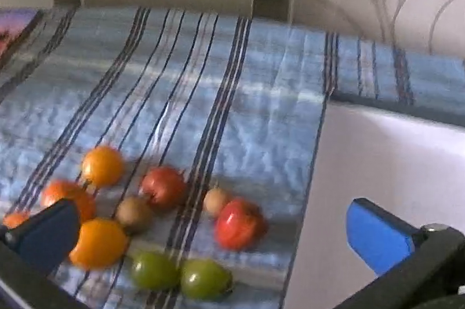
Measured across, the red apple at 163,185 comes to 30 mm.
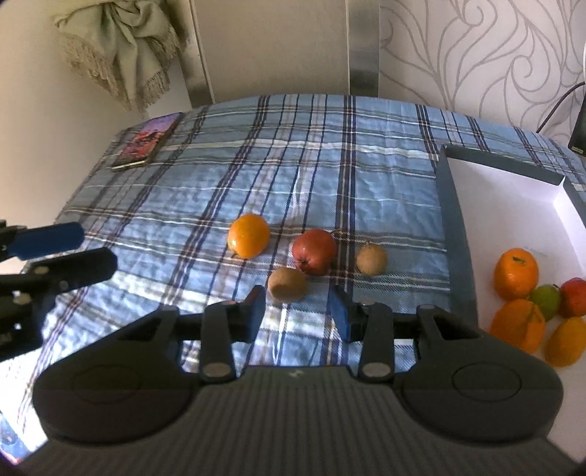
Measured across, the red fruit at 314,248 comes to 30 mm.
